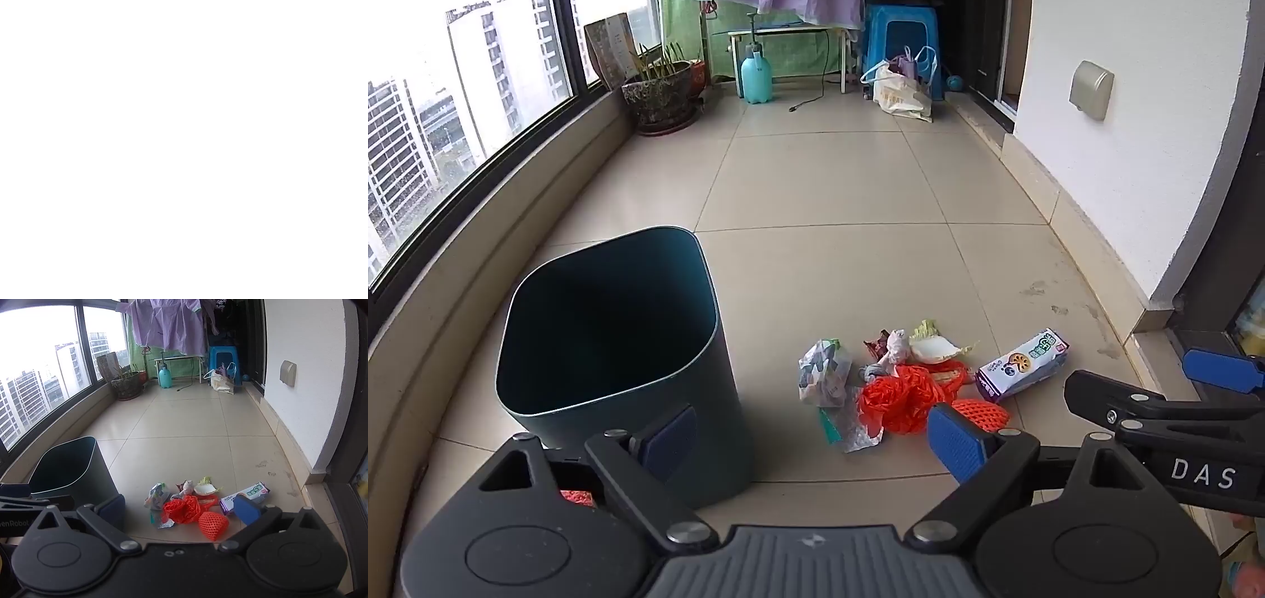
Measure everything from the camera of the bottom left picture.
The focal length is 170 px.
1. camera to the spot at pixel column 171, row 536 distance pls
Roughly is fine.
about 497 millimetres
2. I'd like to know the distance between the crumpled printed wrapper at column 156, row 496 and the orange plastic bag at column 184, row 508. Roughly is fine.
about 123 millimetres
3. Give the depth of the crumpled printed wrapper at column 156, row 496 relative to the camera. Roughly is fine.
about 592 millimetres
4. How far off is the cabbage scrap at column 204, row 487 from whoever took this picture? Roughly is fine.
about 638 millimetres
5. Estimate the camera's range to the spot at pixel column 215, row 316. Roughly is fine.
about 1395 millimetres
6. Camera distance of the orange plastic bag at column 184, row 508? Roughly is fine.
about 519 millimetres
